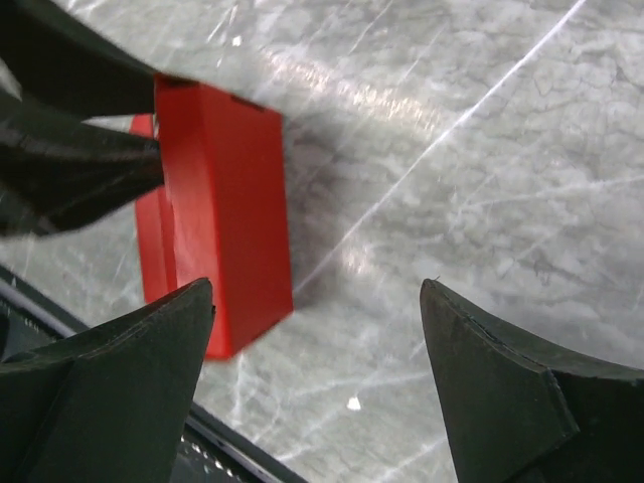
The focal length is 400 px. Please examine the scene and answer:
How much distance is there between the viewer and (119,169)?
17.5 cm

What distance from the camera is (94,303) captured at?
33.0 cm

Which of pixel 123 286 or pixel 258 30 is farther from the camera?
pixel 123 286

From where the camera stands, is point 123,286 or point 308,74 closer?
point 308,74

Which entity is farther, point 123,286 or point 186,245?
point 123,286

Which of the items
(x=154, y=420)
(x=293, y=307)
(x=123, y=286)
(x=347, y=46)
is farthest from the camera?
(x=123, y=286)

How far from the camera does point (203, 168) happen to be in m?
0.17

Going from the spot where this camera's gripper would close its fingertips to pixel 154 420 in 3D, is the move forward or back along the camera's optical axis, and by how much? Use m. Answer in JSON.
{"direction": "back", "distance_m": 0.050}

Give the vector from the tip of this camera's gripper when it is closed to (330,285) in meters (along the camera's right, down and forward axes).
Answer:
(0.006, 0.010, 0.099)

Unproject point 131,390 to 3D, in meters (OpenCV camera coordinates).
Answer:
(-0.045, 0.034, 0.089)

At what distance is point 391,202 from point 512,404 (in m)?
0.16

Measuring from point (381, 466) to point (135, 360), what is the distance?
8.38 inches

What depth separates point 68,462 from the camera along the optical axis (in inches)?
2.79

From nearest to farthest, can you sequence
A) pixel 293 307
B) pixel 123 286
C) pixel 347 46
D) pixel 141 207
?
pixel 347 46
pixel 293 307
pixel 141 207
pixel 123 286

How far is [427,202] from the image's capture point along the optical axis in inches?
8.71

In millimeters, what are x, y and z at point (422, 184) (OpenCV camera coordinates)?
(52, -31, 221)

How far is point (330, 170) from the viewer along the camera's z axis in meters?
0.24

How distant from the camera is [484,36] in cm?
20.1

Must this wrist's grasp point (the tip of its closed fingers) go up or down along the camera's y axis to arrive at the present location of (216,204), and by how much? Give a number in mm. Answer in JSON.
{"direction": "up", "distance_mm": 34}

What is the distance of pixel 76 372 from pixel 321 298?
7.35 inches

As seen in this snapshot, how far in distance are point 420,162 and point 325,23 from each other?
99mm

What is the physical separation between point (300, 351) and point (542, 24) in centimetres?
22.9

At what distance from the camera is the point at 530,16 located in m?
0.19

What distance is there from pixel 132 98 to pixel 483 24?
0.18 meters

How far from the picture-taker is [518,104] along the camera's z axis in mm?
199

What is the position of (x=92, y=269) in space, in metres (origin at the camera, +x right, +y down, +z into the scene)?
(-0.197, 0.025, 0.325)

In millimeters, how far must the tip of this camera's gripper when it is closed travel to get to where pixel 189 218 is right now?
70
